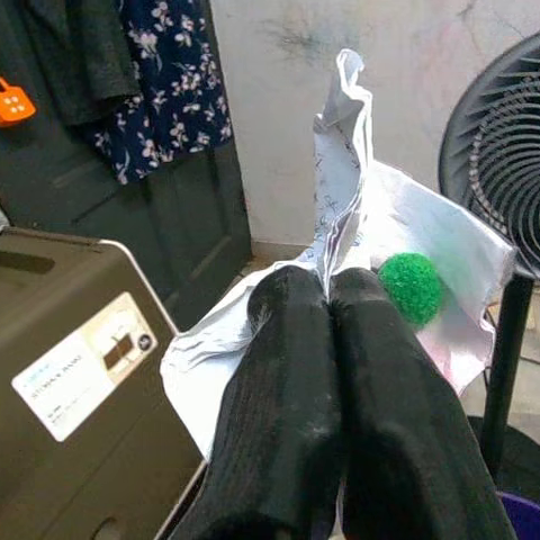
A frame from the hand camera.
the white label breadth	51 mm
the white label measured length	98 mm
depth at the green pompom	114 mm
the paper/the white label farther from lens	the white label
